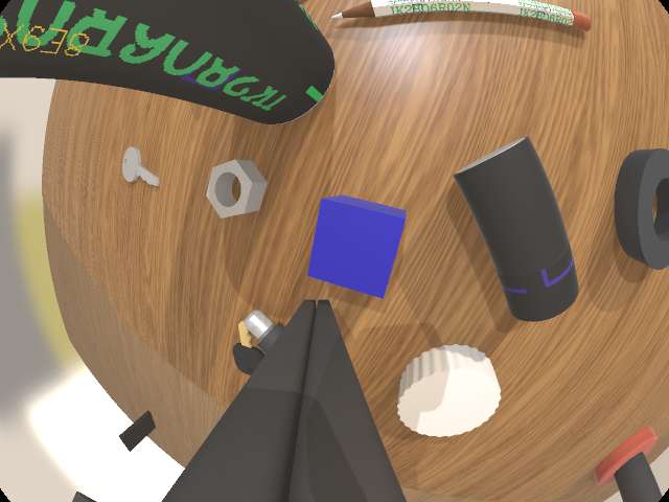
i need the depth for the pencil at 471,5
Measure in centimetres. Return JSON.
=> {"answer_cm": 6.3}
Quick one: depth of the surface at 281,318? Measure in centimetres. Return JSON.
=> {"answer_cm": 13.7}
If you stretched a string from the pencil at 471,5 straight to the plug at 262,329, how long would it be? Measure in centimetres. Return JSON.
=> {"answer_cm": 18.9}
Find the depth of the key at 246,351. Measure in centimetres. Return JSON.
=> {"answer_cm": 14.9}
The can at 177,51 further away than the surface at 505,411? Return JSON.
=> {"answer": false}
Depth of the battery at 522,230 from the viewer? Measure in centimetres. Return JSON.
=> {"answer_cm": 6.4}
